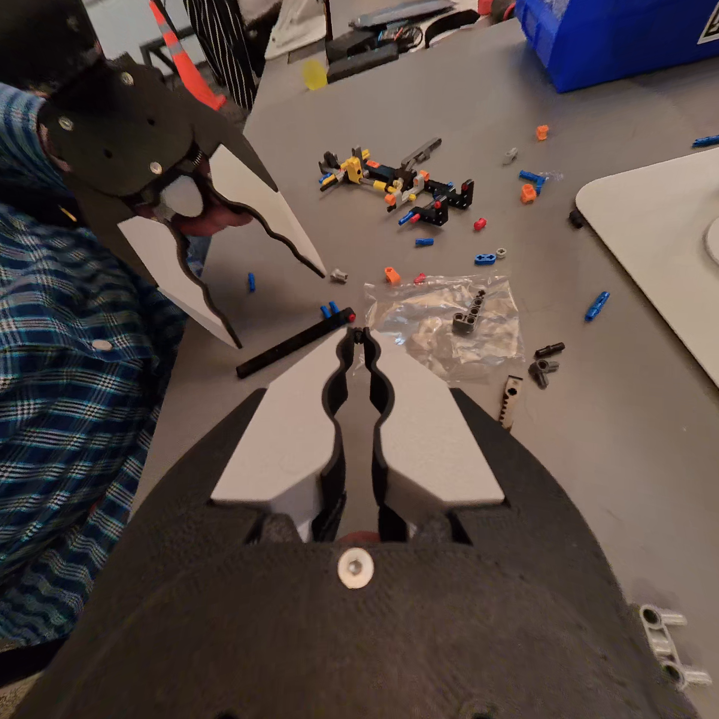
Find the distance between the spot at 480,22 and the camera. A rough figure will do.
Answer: 0.54 m or so.
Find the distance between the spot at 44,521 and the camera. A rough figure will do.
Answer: 0.20 m or so.
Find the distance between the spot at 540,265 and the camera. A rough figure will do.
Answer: 0.23 m or so.
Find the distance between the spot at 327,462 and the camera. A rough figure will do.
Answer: 0.07 m or so.
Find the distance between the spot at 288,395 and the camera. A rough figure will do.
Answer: 0.09 m or so.
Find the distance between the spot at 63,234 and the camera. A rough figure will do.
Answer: 0.23 m or so.
